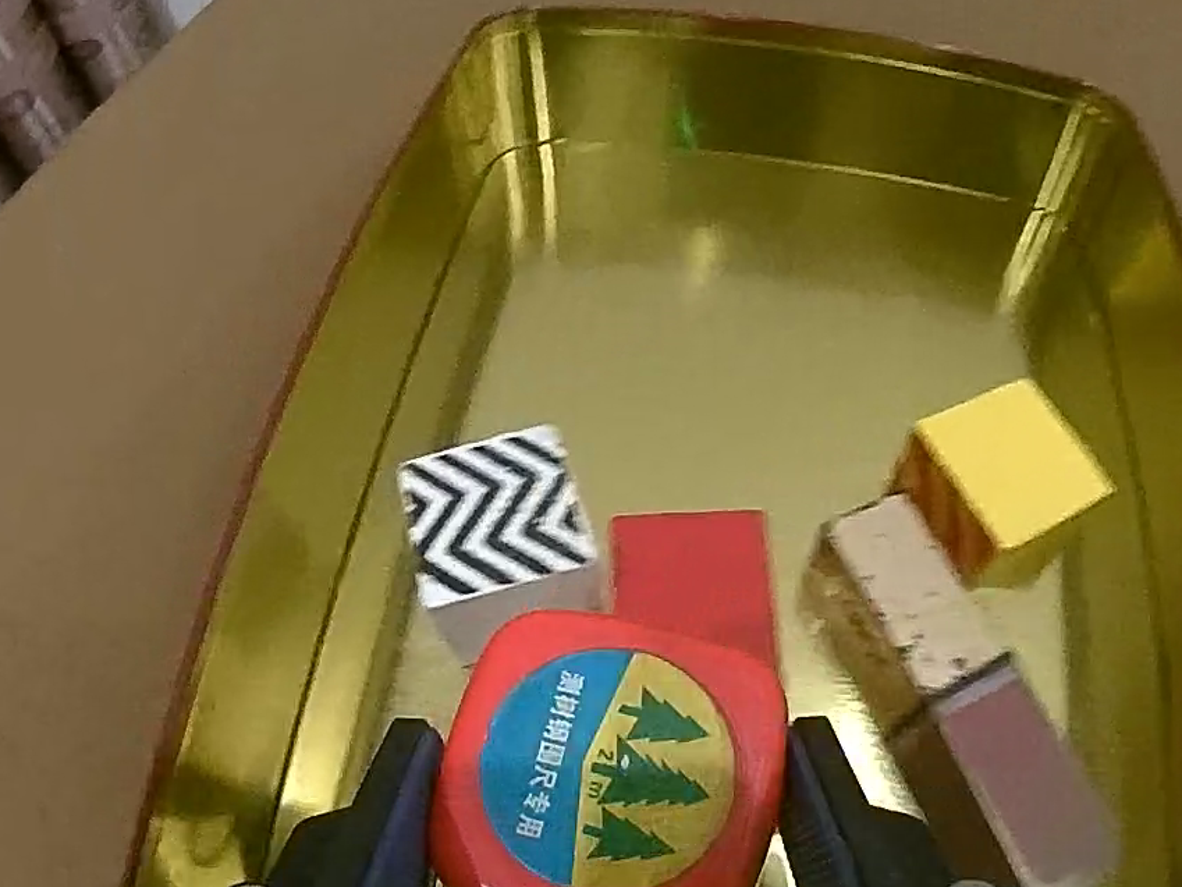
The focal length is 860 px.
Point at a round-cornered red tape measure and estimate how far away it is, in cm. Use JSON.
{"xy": [609, 786], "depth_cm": 10.2}
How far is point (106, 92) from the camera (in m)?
0.577
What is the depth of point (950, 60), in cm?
19.1
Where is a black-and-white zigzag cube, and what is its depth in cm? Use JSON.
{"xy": [496, 511], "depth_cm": 15.0}
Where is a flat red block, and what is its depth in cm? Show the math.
Pixel: (695, 571)
Edges: (611, 597), (771, 592)
Size in pixels = √((771 − 611)² + (597 − 592)²) = 160 px
Real size ≈ 2.9 cm
Depth = focal length × real size / size in pixels = 860 × 2.9 / 160 = 15.6 cm
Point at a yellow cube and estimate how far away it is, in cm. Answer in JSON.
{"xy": [1012, 458], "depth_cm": 15.1}
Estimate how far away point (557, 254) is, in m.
0.220
